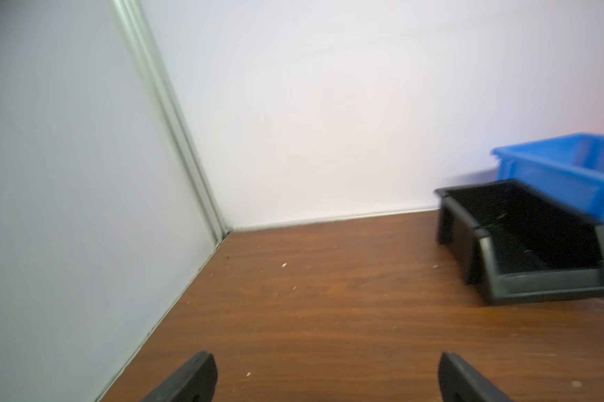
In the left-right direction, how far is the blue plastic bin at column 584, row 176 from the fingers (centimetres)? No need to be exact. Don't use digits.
right by twenty-nine centimetres
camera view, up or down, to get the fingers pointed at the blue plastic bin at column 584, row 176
up
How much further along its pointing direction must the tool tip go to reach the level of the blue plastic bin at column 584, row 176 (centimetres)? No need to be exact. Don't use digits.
nineteen centimetres
